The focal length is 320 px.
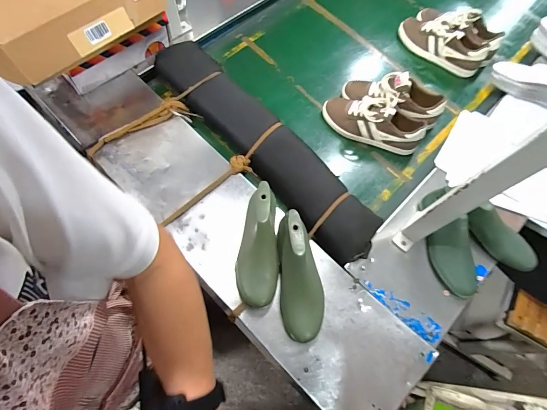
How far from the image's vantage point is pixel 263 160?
2.633 feet

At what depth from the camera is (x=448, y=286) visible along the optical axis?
0.709 m

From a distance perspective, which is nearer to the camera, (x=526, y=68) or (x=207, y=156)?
(x=207, y=156)

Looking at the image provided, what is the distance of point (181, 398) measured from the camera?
0.345 meters

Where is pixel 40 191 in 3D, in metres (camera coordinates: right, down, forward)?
(-0.153, -0.009, 0.208)

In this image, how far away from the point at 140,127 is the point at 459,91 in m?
0.993

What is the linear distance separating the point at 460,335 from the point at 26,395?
1.372m

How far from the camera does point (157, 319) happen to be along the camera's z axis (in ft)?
1.115

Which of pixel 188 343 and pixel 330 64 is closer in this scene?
pixel 188 343

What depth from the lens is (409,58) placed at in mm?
1053

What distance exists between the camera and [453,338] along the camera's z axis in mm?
1260

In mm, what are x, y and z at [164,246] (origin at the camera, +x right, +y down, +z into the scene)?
(-113, 43, 333)

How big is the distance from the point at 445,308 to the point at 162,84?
93.4cm

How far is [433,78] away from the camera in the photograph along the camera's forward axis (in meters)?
1.086

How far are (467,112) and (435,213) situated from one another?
1.515 feet

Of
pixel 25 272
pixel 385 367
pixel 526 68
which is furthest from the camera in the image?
pixel 526 68

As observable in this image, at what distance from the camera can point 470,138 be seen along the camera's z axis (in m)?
0.890

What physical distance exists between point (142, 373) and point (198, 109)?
66.5 cm

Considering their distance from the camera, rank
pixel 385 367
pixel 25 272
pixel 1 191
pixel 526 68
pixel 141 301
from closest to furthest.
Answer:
pixel 1 191 → pixel 25 272 → pixel 141 301 → pixel 385 367 → pixel 526 68

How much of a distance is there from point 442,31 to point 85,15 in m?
0.943

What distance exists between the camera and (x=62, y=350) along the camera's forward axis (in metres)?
0.254

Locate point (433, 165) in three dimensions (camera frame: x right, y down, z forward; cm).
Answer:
(41.2, -10.2, 84.6)
